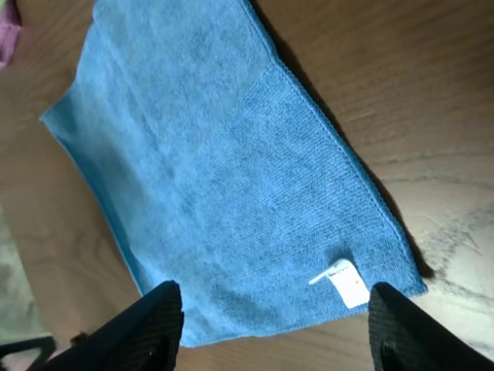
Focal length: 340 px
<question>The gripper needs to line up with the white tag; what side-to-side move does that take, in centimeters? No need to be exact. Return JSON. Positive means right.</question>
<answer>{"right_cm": 4}</answer>
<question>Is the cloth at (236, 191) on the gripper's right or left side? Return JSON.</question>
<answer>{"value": "left"}</answer>
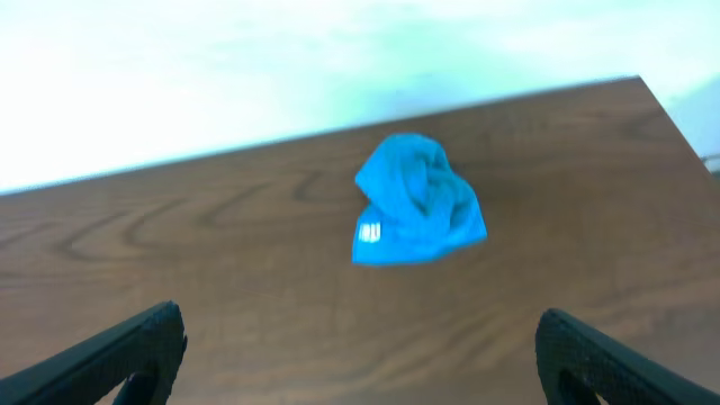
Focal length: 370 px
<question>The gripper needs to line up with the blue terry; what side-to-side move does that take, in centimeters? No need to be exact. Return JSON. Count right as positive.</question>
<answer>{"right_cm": 7}</answer>
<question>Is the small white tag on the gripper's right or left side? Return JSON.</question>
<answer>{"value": "right"}</answer>
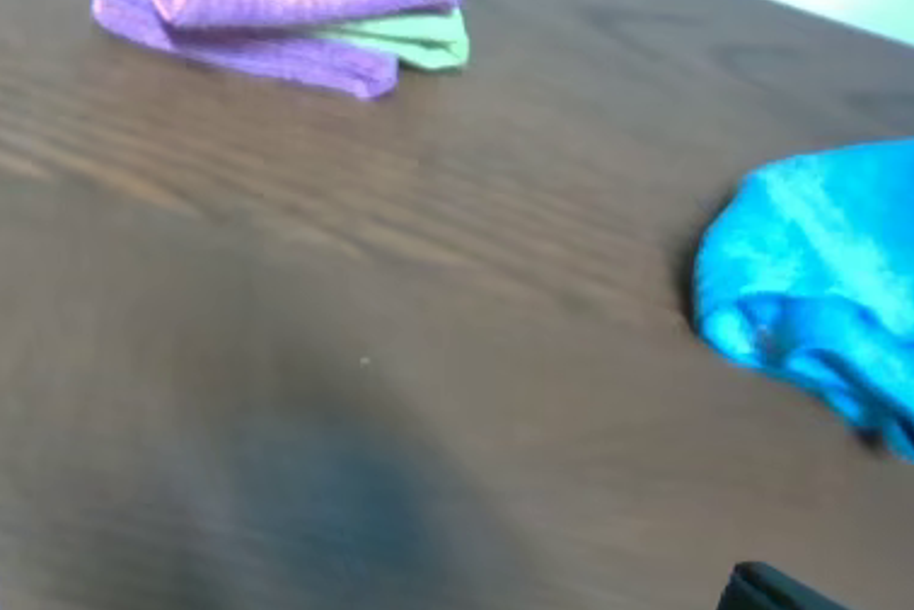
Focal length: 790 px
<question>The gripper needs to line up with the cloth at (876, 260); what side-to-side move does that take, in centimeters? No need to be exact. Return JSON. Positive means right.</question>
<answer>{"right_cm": 27}</answer>
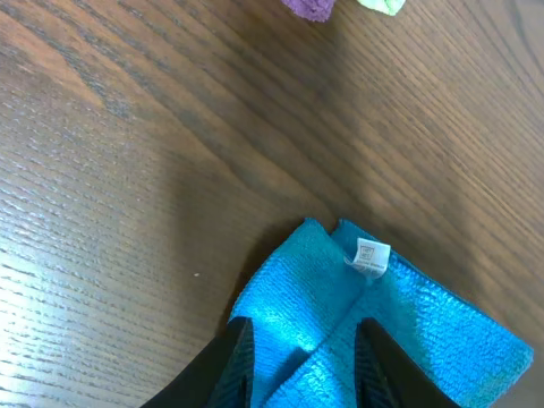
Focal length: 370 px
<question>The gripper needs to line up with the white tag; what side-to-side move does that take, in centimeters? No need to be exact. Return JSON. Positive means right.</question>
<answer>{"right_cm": 4}</answer>
